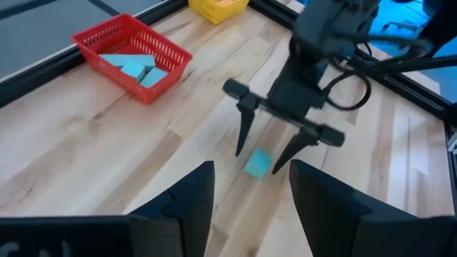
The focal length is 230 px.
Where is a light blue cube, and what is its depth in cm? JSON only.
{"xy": [255, 168], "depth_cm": 35.1}
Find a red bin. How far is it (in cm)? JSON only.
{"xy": [121, 36], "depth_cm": 42.0}
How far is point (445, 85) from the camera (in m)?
0.658
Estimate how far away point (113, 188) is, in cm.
30.1
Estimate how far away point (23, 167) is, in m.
0.286
